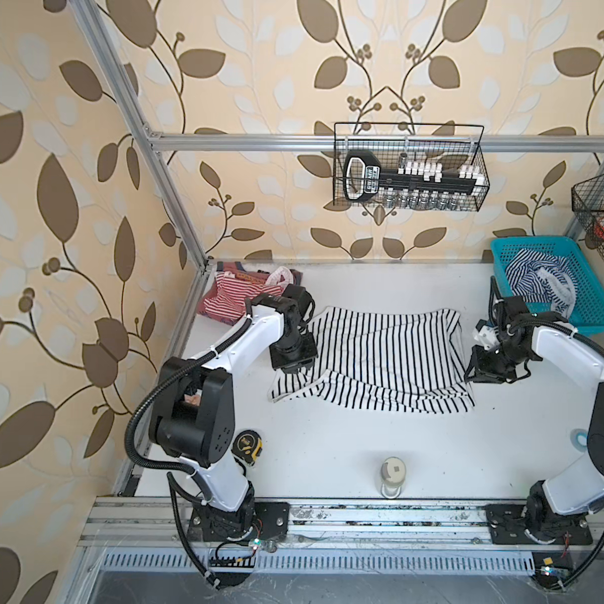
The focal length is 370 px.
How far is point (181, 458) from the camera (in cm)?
51.5
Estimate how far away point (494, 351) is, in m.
0.789
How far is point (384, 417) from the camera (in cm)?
90.8
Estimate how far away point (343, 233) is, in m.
1.180
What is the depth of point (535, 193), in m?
1.073
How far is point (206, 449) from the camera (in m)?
0.471
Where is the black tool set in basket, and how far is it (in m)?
(462, 187), 0.848 m
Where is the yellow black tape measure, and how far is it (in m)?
(247, 445), 0.828 m
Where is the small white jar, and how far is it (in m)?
(393, 469), 0.722 m
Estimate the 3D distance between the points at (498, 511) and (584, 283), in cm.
68.3
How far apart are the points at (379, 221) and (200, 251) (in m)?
0.600
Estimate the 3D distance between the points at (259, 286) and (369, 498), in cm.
65.6
